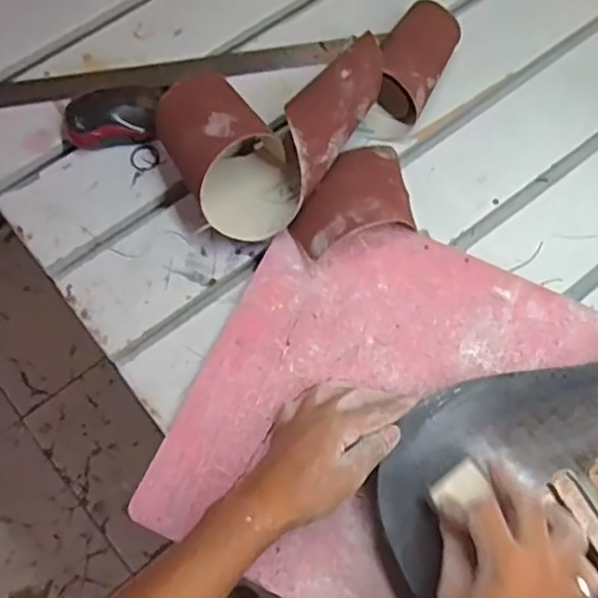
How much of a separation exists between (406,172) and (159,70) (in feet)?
0.89

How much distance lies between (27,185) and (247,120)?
0.732 feet

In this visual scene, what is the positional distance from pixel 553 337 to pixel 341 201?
22.6cm

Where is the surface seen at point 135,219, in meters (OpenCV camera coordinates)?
(-0.153, -0.074, 0.619)

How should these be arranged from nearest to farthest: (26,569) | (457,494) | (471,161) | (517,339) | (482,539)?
(482,539), (457,494), (517,339), (471,161), (26,569)

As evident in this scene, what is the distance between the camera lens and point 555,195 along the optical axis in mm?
620

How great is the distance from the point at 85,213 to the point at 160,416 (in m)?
0.21

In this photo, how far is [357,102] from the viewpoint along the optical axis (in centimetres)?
58.1

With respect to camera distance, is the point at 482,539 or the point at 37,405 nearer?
the point at 482,539

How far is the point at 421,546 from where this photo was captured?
0.48m

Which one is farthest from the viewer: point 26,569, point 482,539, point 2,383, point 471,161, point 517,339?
point 2,383

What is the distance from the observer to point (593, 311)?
569mm

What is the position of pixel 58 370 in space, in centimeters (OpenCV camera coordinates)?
(-51.0, 15.3, 139.6)

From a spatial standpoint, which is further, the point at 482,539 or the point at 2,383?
the point at 2,383

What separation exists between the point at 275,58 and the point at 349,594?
0.51 metres

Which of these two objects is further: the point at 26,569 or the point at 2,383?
the point at 2,383

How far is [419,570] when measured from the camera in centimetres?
47.2

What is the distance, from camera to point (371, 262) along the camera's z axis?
58.4 cm

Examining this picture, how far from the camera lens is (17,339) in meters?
1.41

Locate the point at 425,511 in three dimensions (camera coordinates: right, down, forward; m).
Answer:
(0.098, 0.164, 0.482)

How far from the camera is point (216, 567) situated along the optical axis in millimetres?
410

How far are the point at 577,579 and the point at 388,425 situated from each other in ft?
0.56

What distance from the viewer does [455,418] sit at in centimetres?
50.6
